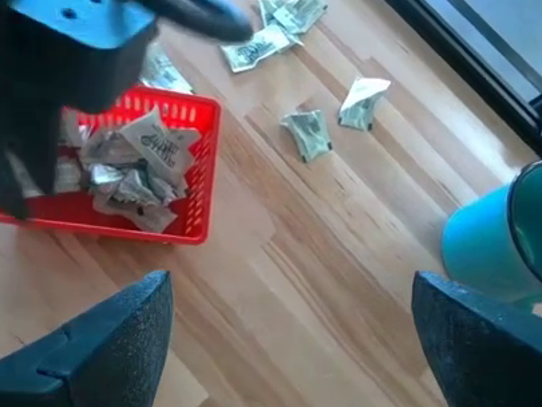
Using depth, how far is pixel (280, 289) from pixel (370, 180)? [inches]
5.4
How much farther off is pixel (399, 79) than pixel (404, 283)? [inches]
2.9
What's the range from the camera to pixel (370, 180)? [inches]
16.2
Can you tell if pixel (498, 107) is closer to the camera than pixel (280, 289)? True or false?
False.
